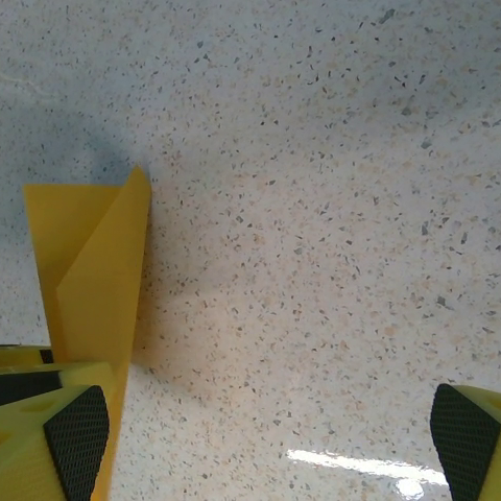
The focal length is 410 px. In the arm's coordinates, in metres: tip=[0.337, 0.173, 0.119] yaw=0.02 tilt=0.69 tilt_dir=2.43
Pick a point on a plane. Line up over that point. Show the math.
Plane: pixel (90, 271)
Spot straight below the gripper: (394, 324)
Error right in the image ≈ -0.144 m
Error up in the image ≈ 0.024 m
Image right, in the arm's axes = (cos(yaw), sin(yaw)) = (cos(0.02), sin(0.02)) = (1.000, 0.020)
Image up, in the arm's axes = (-sin(yaw), cos(yaw)) = (-0.020, 1.000)
Move = error right · image right + error up · image up = -0.144 · (1.000, 0.020) + 0.024 · (-0.020, 1.000) = (-0.144, 0.021) m
New position = tip + move = (0.337, 0.173) + (-0.144, 0.021) = (0.193, 0.194) m
Length of the move = √((-0.144)² + 0.021²) = 0.146 m
Lined up before the move (within 0.02 m)? 0.146 ≥ 0.02, so no
